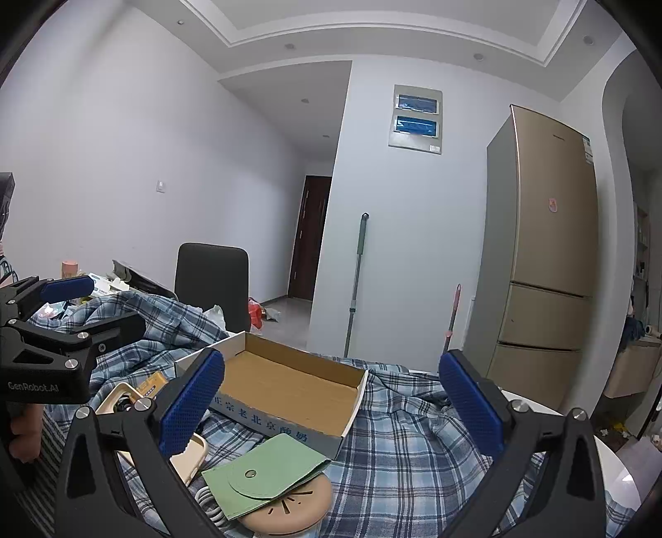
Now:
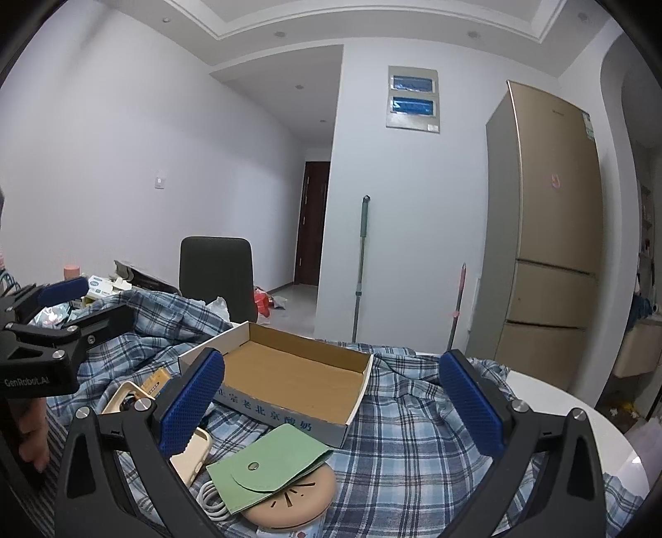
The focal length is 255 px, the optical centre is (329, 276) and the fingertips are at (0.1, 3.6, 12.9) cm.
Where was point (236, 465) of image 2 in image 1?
[233, 472]
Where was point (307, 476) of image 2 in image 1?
[304, 485]
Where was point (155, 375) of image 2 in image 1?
[151, 379]
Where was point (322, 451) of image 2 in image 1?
[320, 461]
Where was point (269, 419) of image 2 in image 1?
[264, 429]
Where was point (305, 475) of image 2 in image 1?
[302, 483]
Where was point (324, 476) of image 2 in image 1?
[321, 485]
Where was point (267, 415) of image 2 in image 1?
[263, 424]
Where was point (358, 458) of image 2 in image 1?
[352, 470]
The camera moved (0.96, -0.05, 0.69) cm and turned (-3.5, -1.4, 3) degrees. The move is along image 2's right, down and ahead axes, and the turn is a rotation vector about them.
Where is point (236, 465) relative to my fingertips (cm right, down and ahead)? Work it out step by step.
Match in image 1: (233, 472)
Lens distortion: too large to triangulate
Depth by eye ≈ 15.5 cm
Right of the camera ≈ -7.6 cm
Down from the camera ≈ 15.4 cm
From the fingertips = (right, down, depth) − fingertips = (-7.6, 15.4, 15.5) − (0.1, 3.6, 12.9) = (-7.7, 11.8, 2.6) cm
Between the fingers? no
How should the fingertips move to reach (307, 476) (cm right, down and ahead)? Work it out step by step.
Match in image 1: (304, 485)
Lens distortion: too large to triangulate
Depth by eye ≈ 15.2 cm
Right of the camera ≈ -1.8 cm
Down from the camera ≈ 15.5 cm
From the fingertips = (right, down, depth) − fingertips = (-1.8, 15.5, 15.2) − (0.1, 3.6, 12.9) = (-1.9, 11.9, 2.3) cm
Between the fingers? no
